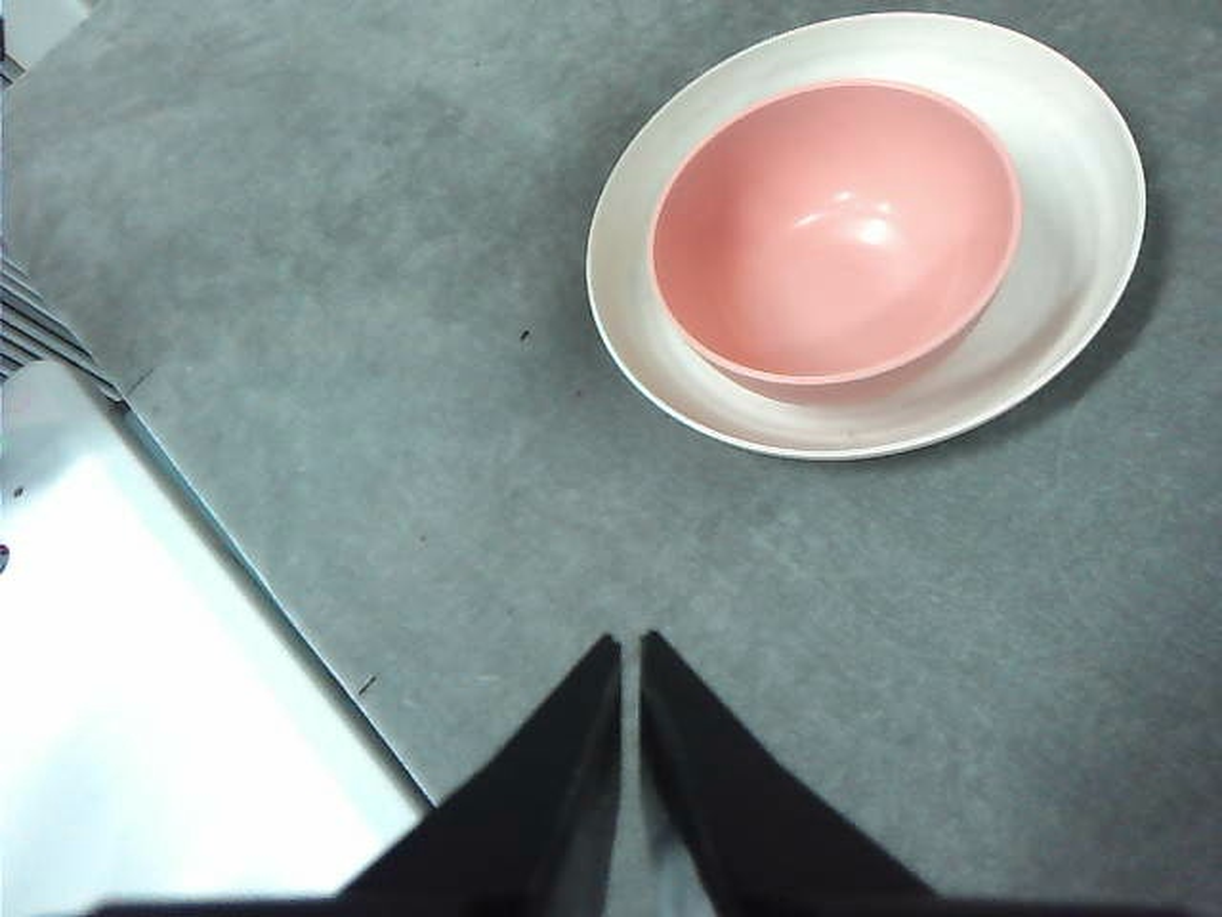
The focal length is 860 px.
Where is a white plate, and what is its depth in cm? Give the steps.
Position in the image: (1072, 144)
Endpoints: (597, 325), (1135, 146)
Size in pixels = √((1135 - 597)² + (325 - 146)²) = 567 px
Actual size ≈ 20.2 cm
Depth = focal length · actual size / size in pixels = 860 · 20.2 / 567 = 30.6 cm
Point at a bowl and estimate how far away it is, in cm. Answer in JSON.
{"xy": [833, 234], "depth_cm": 34.9}
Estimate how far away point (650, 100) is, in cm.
41.5
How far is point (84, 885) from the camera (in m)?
0.332
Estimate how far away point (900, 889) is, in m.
0.067
